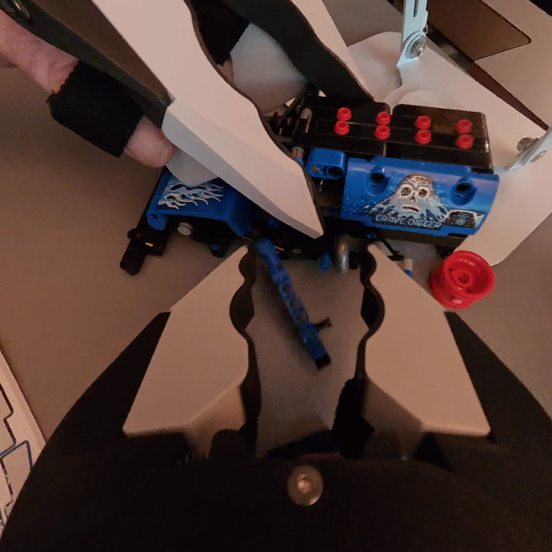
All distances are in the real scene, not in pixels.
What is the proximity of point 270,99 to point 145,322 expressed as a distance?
13.3 centimetres

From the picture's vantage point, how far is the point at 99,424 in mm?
66

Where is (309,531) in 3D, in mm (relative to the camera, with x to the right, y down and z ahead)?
(5, 37, 44)

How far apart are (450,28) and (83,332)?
1.428ft

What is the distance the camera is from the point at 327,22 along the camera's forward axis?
0.122m

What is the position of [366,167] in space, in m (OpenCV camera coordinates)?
(0.035, -0.041, 0.111)

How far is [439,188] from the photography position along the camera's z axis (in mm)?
108

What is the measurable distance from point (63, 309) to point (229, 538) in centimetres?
17.2

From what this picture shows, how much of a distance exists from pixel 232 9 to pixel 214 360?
0.136 m

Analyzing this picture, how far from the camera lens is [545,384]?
0.157 metres

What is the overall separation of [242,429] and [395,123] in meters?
0.155

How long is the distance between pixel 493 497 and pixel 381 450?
0.063 ft

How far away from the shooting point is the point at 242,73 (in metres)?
0.146

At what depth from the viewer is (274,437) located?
150mm

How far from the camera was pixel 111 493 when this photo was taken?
5.5 centimetres

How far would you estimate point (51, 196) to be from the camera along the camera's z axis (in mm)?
209

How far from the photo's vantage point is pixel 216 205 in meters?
0.141

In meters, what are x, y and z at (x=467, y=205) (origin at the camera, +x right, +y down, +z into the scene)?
(0.073, -0.027, 0.108)
